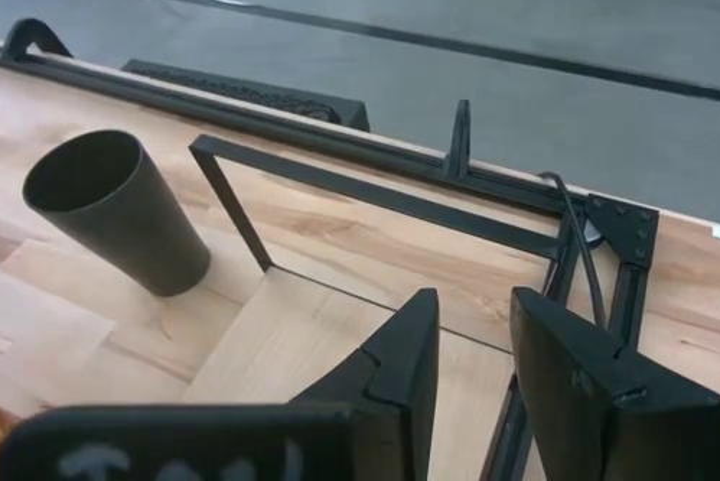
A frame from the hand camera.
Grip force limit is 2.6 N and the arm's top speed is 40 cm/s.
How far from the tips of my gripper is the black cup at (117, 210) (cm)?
approx. 29.5 cm

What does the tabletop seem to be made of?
Wood

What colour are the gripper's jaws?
Black

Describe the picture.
A gripper's two dark jaws point over a wooden tabletop holding a dark cup, a thin black frame around a light wooden panel, and black metal rails.

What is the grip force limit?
The grip force limit is 2.6 N.

